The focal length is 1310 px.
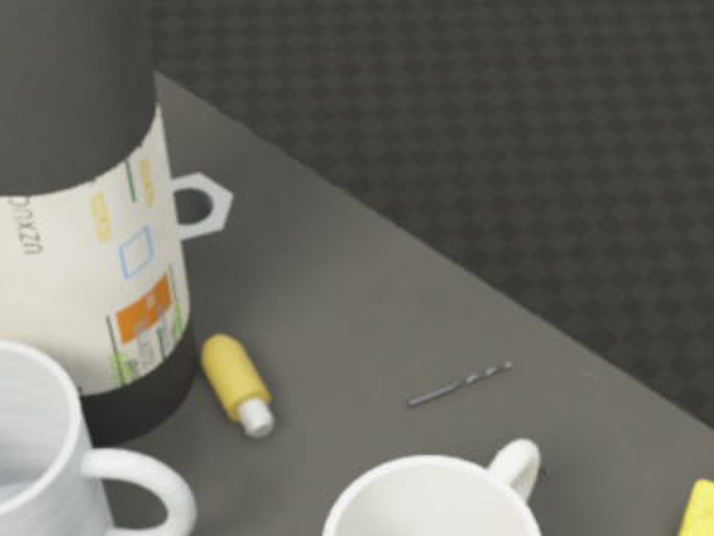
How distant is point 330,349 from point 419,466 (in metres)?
0.143

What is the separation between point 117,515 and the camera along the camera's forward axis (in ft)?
1.772

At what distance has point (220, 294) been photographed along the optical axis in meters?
0.617

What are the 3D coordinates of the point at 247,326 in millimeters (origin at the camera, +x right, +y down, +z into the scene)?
(-51, 27, 605)

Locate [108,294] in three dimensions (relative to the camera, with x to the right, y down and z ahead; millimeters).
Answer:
(-93, 10, 492)

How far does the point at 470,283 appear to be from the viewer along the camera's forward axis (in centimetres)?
62.2

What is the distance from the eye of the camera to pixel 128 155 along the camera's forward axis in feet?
1.493

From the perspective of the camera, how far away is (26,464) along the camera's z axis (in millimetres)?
536

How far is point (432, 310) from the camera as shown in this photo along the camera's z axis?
2.006ft

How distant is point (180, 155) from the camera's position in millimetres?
677

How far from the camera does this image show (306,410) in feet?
1.884

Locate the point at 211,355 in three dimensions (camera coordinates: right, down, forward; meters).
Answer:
(-0.064, 0.038, 0.572)

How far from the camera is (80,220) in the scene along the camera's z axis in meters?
0.458
